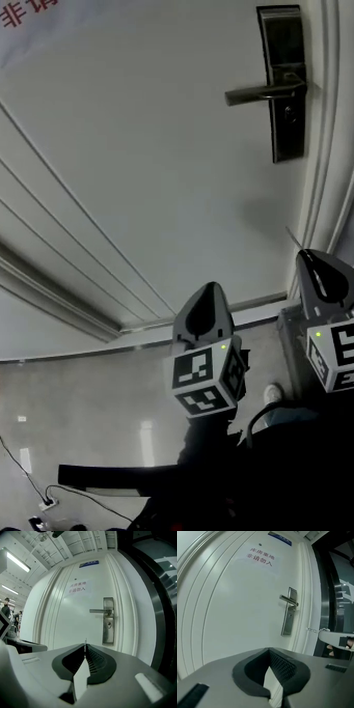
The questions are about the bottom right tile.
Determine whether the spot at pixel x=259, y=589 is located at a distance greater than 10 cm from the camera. yes
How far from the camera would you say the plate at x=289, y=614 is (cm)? approximately 38.8 cm
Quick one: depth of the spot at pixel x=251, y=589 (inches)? approximately 13.0 in
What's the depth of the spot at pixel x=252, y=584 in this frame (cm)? approximately 33.0 cm
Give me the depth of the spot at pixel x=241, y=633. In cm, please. approximately 31.5 cm
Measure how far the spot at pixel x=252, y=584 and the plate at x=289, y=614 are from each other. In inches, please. approximately 11.3 in
